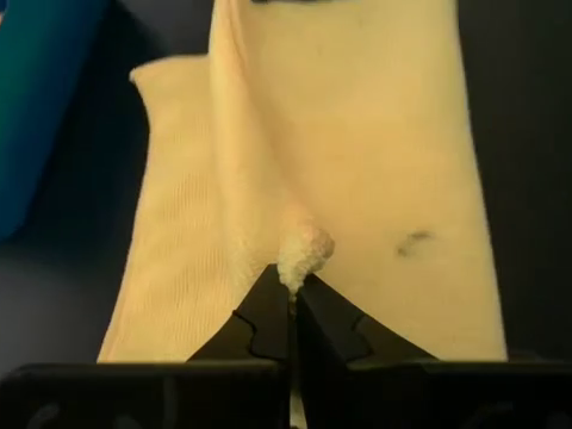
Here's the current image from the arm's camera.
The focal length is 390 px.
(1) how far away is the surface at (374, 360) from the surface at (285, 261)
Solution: It's about 4.9cm.
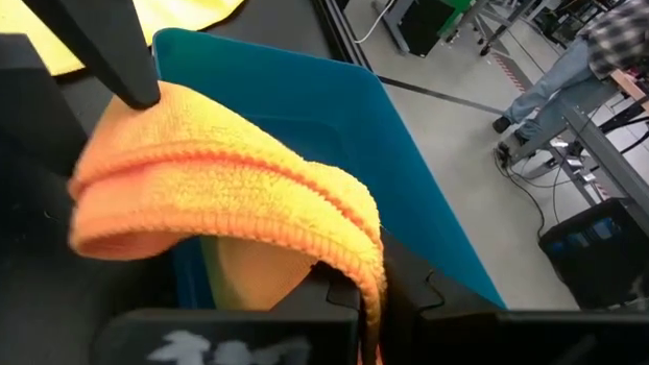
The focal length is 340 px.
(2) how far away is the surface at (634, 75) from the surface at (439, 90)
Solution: It's about 117.2cm.
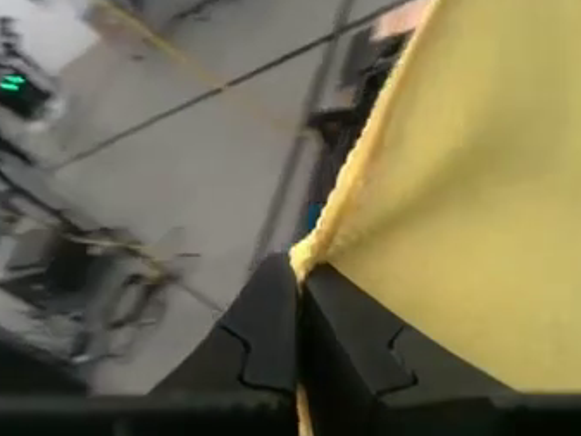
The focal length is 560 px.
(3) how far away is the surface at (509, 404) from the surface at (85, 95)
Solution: It's about 624.5cm.
